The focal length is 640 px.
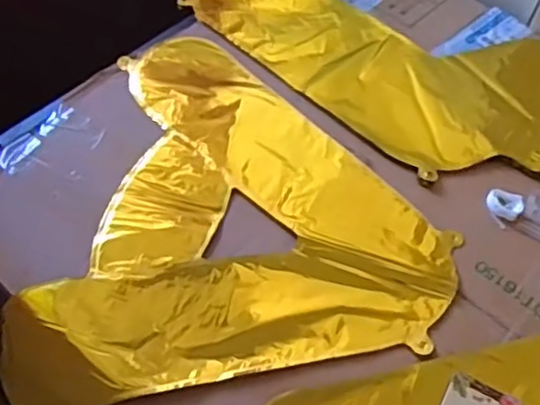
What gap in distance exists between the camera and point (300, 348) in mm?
491

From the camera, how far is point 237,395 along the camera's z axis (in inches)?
18.30

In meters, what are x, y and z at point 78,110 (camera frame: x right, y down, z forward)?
(-0.189, -0.090, 0.625)

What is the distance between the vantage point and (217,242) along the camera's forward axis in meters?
0.539

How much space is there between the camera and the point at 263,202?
562 millimetres

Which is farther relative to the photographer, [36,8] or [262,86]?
[36,8]

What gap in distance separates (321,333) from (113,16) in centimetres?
86.3

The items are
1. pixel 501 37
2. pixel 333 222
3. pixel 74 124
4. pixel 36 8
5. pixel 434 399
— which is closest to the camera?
pixel 434 399

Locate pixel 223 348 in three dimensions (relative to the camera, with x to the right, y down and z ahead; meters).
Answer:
(-0.036, 0.113, 0.487)

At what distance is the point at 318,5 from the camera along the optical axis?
2.383 ft

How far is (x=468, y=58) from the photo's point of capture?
0.699 meters

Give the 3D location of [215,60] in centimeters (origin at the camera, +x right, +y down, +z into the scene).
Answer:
(-5.7, -14.5, 66.7)

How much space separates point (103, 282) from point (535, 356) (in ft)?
1.108

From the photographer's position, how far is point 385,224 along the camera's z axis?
0.555 meters

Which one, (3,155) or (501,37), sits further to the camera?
(501,37)

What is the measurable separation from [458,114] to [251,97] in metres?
0.198

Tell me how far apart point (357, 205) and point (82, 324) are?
25.2cm

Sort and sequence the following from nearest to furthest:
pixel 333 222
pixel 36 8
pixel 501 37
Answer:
pixel 333 222 → pixel 501 37 → pixel 36 8

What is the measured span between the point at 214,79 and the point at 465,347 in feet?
1.142

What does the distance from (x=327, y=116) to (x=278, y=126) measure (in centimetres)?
4.9

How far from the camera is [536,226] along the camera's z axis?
0.568 metres

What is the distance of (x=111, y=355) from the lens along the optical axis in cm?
47.1

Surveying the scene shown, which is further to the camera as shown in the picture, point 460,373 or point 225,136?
point 225,136
